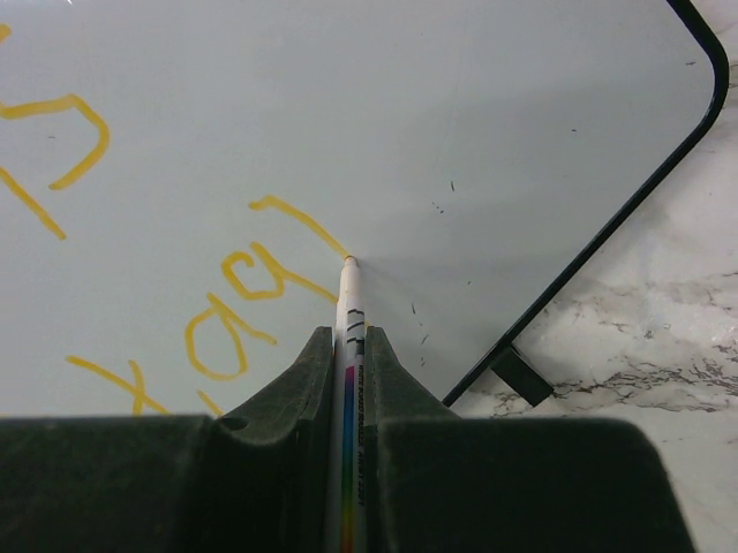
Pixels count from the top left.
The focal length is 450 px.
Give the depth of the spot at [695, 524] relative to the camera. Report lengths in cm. 18.6
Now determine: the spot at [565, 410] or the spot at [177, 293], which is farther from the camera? spot at [565, 410]
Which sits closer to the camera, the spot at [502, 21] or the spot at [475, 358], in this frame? spot at [502, 21]
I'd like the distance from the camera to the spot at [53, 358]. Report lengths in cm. 18.6
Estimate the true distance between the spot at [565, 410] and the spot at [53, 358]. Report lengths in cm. 23.0
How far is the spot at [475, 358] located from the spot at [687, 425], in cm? 9.3
